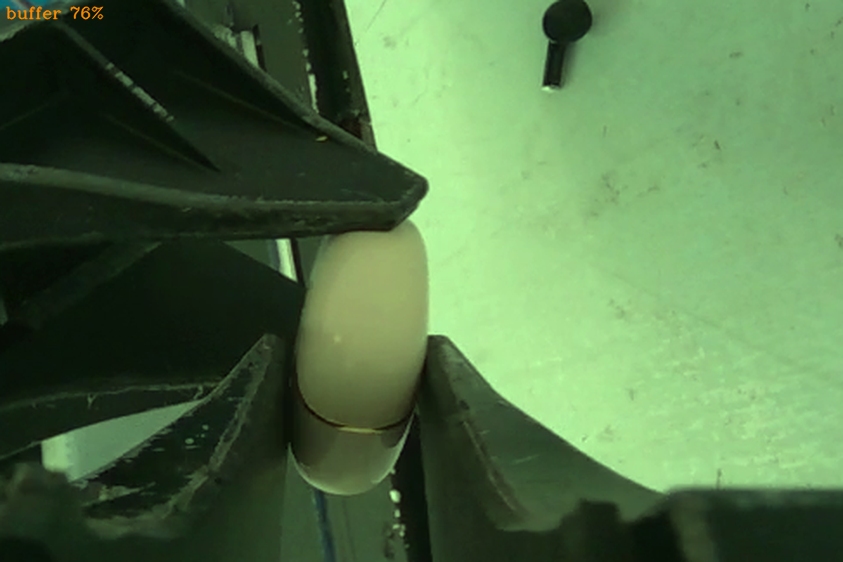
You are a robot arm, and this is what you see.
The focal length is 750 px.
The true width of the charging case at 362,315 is 21 mm.
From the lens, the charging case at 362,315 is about 123 mm away.
